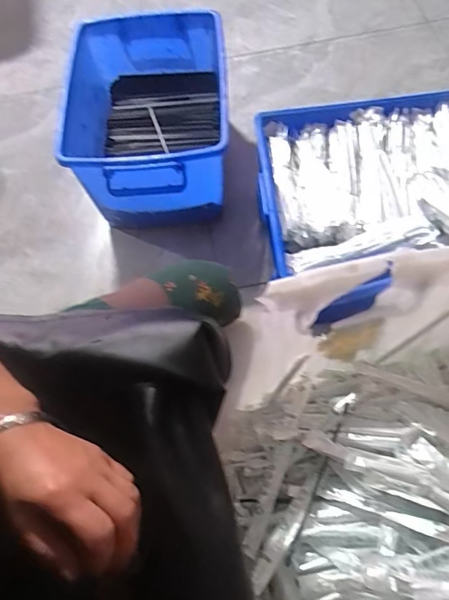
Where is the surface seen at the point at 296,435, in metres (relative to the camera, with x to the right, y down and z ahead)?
(0.109, 0.206, 0.661)

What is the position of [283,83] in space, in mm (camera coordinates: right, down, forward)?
(174, -631, 1294)

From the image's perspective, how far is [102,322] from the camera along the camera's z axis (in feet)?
1.477

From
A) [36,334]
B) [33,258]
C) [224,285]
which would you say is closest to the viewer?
[36,334]

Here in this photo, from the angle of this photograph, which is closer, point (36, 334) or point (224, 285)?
point (36, 334)

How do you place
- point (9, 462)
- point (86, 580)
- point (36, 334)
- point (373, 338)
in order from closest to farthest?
1. point (9, 462)
2. point (86, 580)
3. point (36, 334)
4. point (373, 338)

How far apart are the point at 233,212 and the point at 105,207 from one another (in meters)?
0.305

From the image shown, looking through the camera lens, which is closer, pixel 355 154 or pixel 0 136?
pixel 355 154

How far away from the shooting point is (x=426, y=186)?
0.812m

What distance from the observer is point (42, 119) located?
127.5 cm

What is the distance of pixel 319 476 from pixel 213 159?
614 millimetres

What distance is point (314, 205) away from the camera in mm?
868

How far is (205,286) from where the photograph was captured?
0.492m

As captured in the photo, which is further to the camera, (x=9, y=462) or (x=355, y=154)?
(x=355, y=154)

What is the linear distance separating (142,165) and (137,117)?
0.298 meters

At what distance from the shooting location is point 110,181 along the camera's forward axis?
903mm

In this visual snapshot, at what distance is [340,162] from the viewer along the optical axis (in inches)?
35.71

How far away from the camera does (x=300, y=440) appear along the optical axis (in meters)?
0.655

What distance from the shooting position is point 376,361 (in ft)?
2.450

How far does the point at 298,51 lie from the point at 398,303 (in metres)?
1.050

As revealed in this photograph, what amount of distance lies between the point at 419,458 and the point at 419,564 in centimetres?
12.6

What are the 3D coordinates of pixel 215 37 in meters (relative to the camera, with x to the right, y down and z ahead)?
(-0.021, -0.636, 1.080)

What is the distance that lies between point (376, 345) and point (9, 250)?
2.927ft
